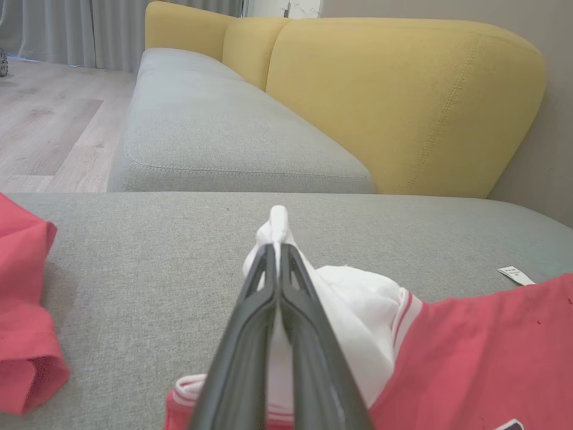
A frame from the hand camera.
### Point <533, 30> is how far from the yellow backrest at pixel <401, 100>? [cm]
I'd say 39.2cm.

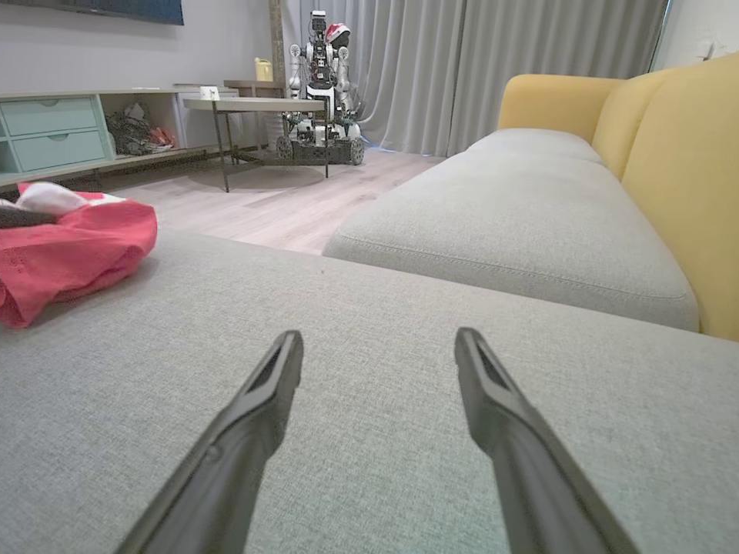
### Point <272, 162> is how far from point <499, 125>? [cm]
I'd say 159.3cm.

